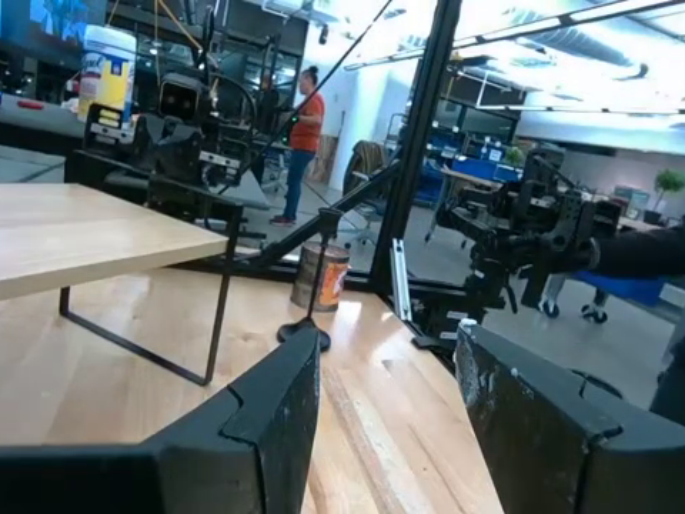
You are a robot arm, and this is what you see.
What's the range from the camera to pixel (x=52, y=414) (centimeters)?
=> 34.8 cm
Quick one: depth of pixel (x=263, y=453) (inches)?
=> 2.4 in
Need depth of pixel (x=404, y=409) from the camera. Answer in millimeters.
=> 480 mm
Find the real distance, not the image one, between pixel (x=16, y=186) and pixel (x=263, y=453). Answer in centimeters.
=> 45.0 cm
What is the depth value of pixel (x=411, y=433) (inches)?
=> 17.3 in
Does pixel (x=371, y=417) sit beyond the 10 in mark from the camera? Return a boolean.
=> True
